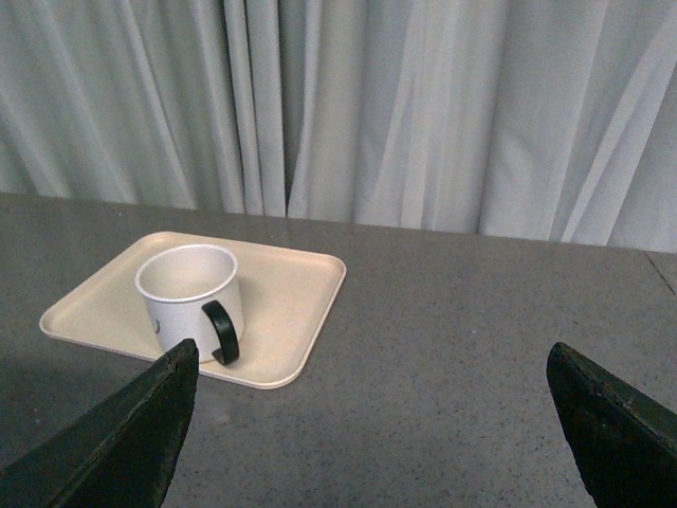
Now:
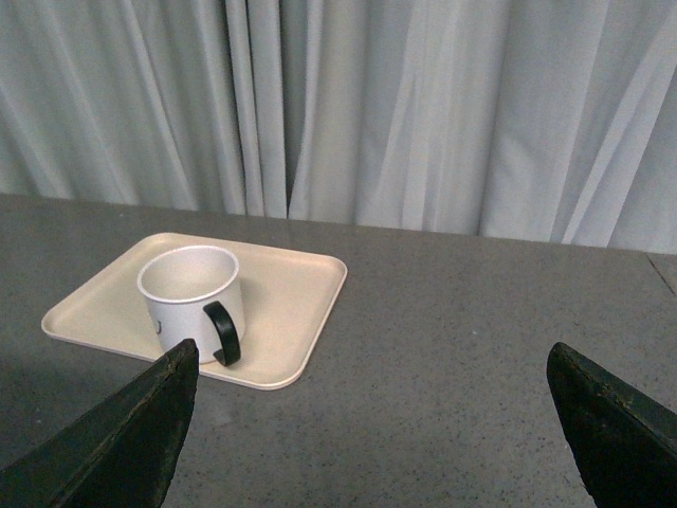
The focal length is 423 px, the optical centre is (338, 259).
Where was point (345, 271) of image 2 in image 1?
[344, 270]
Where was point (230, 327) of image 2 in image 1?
[228, 326]
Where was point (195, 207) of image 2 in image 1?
[193, 206]
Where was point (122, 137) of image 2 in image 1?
[120, 135]
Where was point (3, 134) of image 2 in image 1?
[1, 133]
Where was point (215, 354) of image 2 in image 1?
[213, 353]
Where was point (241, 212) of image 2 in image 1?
[240, 210]
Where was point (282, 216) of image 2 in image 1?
[281, 215]
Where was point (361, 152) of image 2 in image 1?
[360, 151]
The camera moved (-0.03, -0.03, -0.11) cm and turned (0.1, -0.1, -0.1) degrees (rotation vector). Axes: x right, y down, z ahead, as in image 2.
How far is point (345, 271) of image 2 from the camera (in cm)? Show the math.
Same point in image 1: (344, 270)
Lens distortion: small
Corrected for the turn = (344, 270) rotated by (-0.1, 0.1, 0.1) degrees = (345, 271)
Shift in x = 345 - 345 = 0 px, too small to triangulate
Depth ≈ 53.8 cm
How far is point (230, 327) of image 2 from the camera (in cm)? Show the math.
Same point in image 1: (228, 326)
Lens distortion: small
Corrected for the turn = (228, 326) rotated by (-0.1, 0.1, 0.1) degrees = (229, 327)
Shift in x = 229 - 230 = -1 px, too small to triangulate
Depth ≈ 36.8 cm
